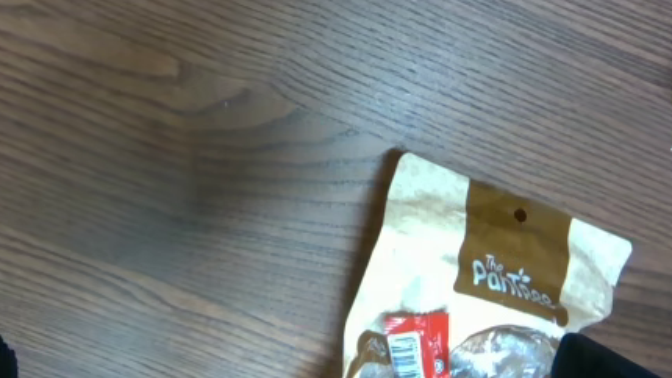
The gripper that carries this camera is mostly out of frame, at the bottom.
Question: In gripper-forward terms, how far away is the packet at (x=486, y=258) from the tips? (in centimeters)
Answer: 14.9

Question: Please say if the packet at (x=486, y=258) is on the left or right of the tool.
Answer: right

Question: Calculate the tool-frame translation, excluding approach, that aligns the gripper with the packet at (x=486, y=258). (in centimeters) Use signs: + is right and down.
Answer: (11.2, 8.0)

